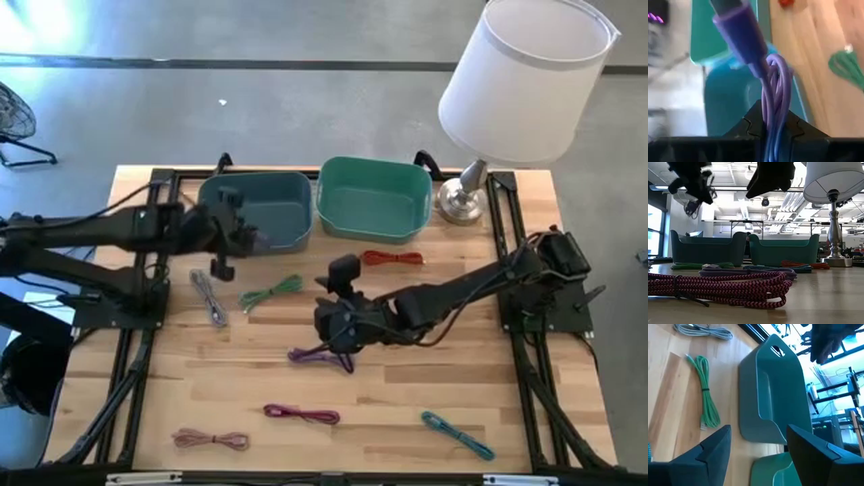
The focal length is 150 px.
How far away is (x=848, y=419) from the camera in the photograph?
2.940m

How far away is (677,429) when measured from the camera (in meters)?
0.242

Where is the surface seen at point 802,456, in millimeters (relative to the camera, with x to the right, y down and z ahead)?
(26, 29, 84)

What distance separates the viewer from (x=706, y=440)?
0.249 feet

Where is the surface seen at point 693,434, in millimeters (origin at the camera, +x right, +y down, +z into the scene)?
(-116, 55, 262)

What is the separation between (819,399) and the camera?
336.9 cm

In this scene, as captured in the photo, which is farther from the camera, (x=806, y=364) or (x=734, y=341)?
(x=806, y=364)

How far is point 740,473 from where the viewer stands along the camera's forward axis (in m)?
0.330

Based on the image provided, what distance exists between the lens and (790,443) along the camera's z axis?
0.098 meters

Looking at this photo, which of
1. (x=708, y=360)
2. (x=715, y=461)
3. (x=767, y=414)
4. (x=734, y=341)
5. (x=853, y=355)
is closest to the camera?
(x=715, y=461)

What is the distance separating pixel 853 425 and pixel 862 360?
1871 millimetres

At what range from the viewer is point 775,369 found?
510 millimetres

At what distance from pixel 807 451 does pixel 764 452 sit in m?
0.353

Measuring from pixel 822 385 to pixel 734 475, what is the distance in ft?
12.818

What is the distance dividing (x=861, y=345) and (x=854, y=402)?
1831mm

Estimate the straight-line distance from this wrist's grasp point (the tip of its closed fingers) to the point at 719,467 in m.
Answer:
0.044

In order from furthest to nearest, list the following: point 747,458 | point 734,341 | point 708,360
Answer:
point 734,341 > point 747,458 > point 708,360

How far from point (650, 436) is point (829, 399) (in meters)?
3.499

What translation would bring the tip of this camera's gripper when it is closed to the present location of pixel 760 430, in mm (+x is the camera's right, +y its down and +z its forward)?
(5, 35, 199)

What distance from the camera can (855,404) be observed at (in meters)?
2.926

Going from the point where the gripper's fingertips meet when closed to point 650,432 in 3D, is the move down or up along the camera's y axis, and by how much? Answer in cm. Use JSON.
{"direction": "down", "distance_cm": 2.2}

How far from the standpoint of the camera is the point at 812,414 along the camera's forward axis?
3.416 meters

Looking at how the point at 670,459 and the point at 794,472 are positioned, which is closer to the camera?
the point at 670,459

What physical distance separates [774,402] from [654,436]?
1.204 feet

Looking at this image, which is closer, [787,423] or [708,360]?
[708,360]

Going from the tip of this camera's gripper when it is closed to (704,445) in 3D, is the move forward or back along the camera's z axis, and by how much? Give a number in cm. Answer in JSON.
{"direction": "back", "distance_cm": 3.9}

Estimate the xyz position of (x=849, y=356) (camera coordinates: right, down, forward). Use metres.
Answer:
(2.443, -1.265, 3.945)
